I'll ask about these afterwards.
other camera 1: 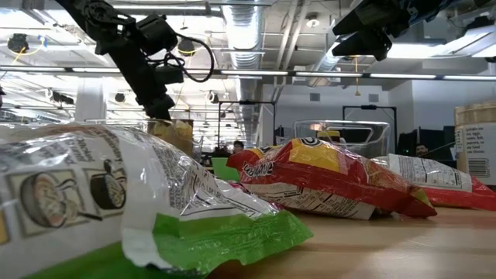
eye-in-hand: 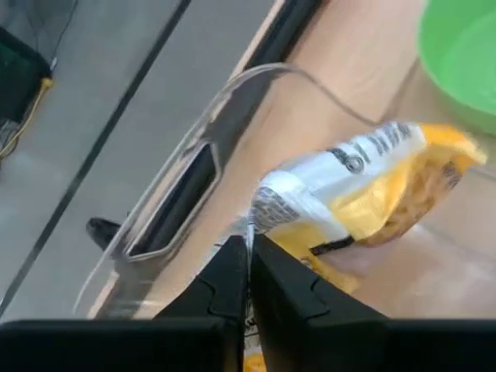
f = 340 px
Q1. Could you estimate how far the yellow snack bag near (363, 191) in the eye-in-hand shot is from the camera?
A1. Around 9.9 cm.

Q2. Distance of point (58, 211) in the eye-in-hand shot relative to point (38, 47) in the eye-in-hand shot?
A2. Around 147.8 cm.

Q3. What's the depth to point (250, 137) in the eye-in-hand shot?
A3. Around 27.7 cm.

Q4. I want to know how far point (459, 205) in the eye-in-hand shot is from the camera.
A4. Around 19.9 cm.

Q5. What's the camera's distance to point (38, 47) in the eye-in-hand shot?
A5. Around 243.7 cm.

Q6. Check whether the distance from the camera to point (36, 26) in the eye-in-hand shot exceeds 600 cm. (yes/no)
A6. No.

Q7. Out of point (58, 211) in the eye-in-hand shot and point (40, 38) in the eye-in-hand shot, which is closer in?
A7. Point (58, 211) in the eye-in-hand shot.

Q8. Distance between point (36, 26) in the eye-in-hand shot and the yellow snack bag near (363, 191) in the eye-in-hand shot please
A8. Around 325.3 cm.

